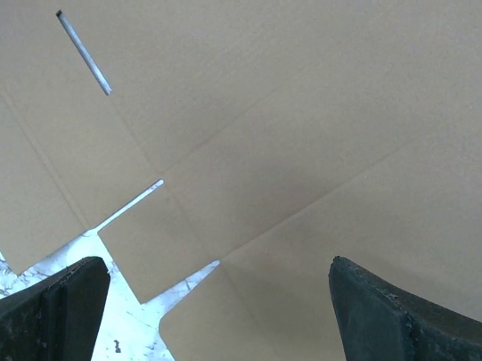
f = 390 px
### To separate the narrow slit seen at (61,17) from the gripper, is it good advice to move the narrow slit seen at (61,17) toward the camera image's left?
Yes

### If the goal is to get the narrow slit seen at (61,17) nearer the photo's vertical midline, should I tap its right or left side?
Left

